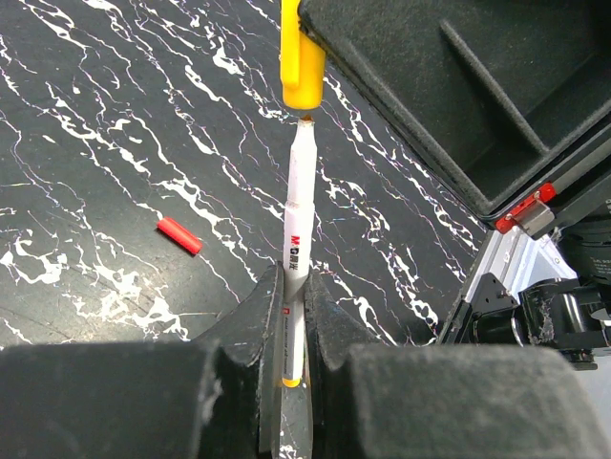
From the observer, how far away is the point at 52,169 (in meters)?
0.304

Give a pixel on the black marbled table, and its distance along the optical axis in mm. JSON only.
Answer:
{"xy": [95, 115], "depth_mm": 340}

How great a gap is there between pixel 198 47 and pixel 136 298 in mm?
302

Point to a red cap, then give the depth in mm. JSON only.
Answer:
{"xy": [179, 235], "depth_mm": 324}

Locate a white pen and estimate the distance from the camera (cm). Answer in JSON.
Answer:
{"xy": [297, 239], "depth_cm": 12.8}

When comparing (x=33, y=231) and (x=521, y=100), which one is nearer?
(x=521, y=100)

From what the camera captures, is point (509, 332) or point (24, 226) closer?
point (24, 226)

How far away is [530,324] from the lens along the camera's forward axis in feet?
1.264

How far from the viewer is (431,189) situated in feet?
1.800

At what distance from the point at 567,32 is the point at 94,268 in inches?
12.26

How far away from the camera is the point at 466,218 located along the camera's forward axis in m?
0.563

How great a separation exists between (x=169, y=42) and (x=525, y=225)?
426 millimetres

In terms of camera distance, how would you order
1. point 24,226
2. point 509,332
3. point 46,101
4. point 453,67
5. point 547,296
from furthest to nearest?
1. point 509,332
2. point 547,296
3. point 46,101
4. point 24,226
5. point 453,67

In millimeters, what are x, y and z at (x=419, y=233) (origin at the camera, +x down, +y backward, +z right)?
(3, -496, 160)

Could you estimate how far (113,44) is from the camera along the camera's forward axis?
37.9cm

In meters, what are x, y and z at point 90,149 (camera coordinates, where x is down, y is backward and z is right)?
(-0.072, -0.326, -0.183)

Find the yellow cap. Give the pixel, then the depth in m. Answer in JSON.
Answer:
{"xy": [302, 57], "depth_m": 0.092}

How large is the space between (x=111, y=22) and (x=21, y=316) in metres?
0.308

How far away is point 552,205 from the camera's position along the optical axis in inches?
4.55

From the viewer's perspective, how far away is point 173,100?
38.9 centimetres

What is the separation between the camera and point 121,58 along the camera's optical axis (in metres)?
0.378
